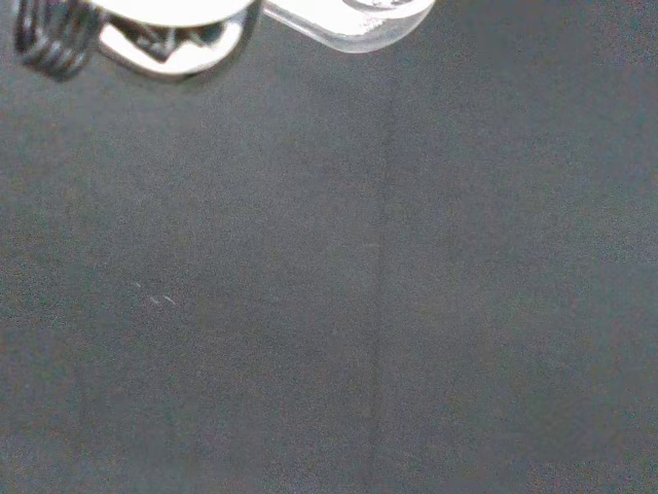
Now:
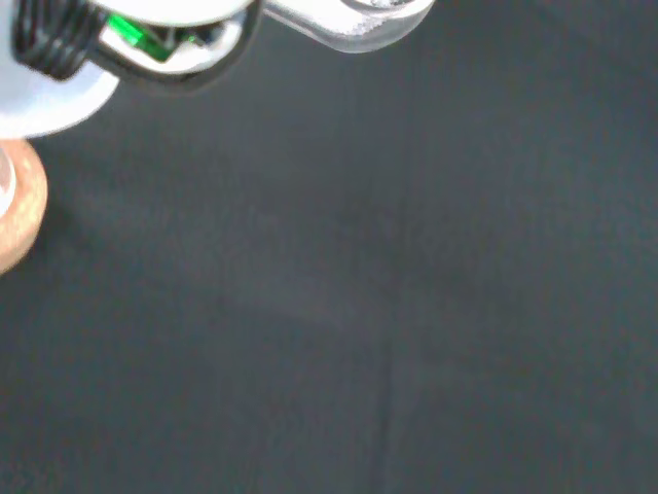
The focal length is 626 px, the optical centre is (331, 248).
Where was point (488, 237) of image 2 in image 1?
[518, 277]
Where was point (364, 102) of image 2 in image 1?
[318, 113]
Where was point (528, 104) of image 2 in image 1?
[565, 80]
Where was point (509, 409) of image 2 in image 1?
out of view
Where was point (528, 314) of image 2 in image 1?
[590, 384]
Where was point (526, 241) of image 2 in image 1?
[578, 273]
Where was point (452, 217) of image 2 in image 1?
[460, 256]
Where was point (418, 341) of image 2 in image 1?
[416, 456]
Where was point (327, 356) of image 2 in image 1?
out of view
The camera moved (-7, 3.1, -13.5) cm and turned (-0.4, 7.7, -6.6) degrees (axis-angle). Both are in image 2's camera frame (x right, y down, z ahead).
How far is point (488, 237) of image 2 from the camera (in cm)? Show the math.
Same point in image 1: (518, 277)
Lens distortion: small
Without the rotation = (518, 277) rotated by (0.4, -7.7, 6.6) degrees = (425, 288)
Parallax in x = 425 − 488 = -63 px
Pixels from centre = 425 − 331 = 94 px
Depth = (focal length × move right − pixels from centre × move ahead) / parallax = (626 × (-7) − 94 × (-13.5)) / (-63) = (-4382 − (-1269)) / (-63) = -3113 / (-63) = 49.4 cm
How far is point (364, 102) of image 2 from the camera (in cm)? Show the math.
Same point in image 1: (318, 113)
Lens distortion: small
Without the rotation = (318, 113) rotated by (0.4, -7.7, 6.6) degrees = (249, 102)
Parallax in x = 249 − 364 = -115 px
Pixels from centre = 249 − 331 = -82 px
Depth = (focal length × move right − pixels from centre × move ahead) / parallax = (626 × (-7) − (-82) × (-13.5)) / (-115) = (-4382 − 1107) / (-115) = -5489 / (-115) = 47.7 cm
